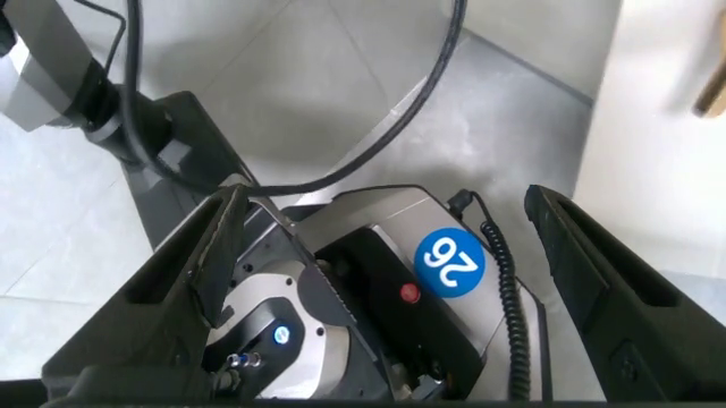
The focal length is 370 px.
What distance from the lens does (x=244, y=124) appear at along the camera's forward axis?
2.498ft

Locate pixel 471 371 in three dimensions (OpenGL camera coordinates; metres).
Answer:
(0.153, -0.235, -0.518)

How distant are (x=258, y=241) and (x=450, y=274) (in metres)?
0.29

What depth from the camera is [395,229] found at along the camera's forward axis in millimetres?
604

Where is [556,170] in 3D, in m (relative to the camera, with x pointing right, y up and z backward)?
(0.360, 0.062, -0.684)

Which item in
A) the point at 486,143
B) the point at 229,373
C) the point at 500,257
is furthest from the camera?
the point at 486,143

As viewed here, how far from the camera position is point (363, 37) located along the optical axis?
746mm

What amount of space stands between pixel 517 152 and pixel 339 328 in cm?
52.7

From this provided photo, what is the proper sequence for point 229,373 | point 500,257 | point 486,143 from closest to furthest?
point 229,373
point 500,257
point 486,143

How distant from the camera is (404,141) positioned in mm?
855

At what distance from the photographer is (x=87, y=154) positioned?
599 mm

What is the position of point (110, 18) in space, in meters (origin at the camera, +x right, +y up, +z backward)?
(-0.366, 0.270, -0.532)

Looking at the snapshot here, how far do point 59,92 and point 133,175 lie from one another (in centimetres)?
14.7

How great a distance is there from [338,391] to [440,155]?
1.827 feet

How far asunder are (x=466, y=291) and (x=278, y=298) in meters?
0.28

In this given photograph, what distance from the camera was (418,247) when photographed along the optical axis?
0.58 m

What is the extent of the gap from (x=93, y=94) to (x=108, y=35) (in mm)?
196

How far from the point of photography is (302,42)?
0.70m

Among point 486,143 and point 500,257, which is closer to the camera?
point 500,257

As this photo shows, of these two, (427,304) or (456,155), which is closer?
(427,304)

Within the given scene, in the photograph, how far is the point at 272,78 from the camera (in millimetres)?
723

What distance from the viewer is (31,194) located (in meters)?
0.60

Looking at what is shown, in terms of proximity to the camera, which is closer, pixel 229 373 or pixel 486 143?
pixel 229 373
